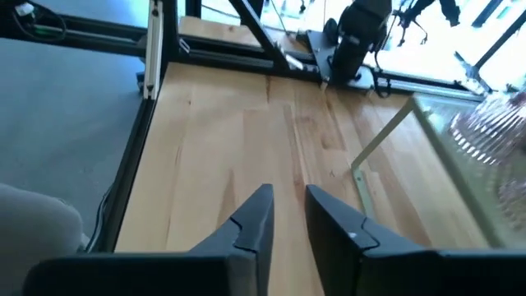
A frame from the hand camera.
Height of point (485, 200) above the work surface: 15 cm
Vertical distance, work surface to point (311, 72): 2 cm
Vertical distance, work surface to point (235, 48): 2 cm
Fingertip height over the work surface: 22 cm
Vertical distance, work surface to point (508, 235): 15 cm
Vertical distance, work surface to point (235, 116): 0 cm
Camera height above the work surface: 31 cm
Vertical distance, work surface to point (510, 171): 15 cm
